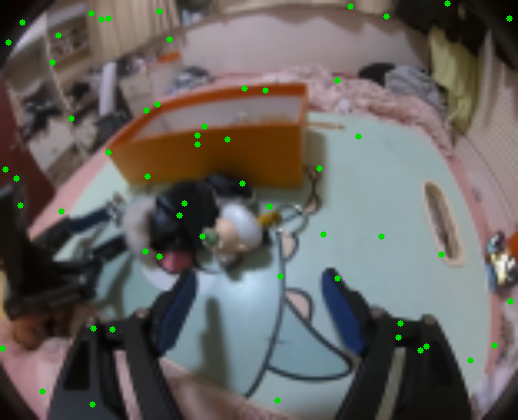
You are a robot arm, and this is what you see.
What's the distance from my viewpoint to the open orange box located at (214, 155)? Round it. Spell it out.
eighteen centimetres
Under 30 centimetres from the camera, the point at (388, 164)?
yep
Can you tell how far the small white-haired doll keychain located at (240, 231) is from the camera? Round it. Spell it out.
thirteen centimetres
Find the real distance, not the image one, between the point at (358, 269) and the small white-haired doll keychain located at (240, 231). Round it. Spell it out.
nine centimetres
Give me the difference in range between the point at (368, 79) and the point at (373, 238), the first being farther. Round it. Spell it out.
sixty-nine centimetres
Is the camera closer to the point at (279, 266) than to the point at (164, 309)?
nope
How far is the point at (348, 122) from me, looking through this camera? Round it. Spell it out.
twenty-six centimetres
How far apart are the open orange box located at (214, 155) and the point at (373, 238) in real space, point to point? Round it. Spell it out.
sixteen centimetres
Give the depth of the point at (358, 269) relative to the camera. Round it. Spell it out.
thirteen centimetres
